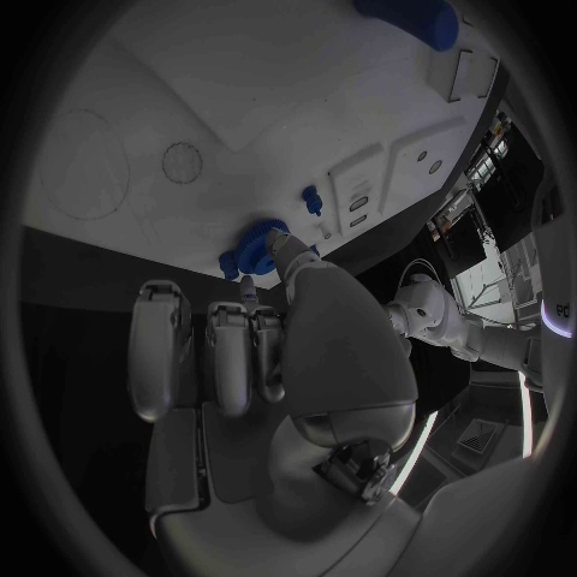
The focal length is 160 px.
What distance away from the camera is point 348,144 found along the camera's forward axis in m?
0.10

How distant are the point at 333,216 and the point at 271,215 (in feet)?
0.27

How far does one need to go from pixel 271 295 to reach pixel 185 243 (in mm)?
259

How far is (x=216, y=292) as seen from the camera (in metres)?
0.25

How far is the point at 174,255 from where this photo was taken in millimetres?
129

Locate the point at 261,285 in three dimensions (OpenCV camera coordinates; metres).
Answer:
(-0.041, -0.003, 0.284)

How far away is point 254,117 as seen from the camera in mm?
59

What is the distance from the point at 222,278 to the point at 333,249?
0.616 feet

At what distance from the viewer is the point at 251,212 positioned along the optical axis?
5.07 inches

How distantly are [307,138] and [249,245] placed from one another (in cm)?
8.7

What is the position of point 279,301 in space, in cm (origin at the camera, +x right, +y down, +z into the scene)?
(-1.4, 3.1, 44.9)

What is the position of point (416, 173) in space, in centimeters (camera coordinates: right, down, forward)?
(15.8, -10.9, 13.7)

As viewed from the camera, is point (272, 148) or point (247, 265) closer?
point (272, 148)

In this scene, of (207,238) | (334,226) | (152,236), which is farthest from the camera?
(334,226)

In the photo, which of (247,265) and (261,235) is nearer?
(261,235)

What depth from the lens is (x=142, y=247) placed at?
0.10 metres

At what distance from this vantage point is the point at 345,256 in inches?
13.50

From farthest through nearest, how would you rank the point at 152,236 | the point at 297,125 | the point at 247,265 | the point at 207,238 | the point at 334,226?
the point at 334,226 → the point at 247,265 → the point at 207,238 → the point at 152,236 → the point at 297,125

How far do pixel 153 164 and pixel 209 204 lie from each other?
0.05 m

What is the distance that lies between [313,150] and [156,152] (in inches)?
3.83

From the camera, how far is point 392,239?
37.6cm

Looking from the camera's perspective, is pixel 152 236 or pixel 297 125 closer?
pixel 297 125

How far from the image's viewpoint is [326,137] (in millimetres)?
90
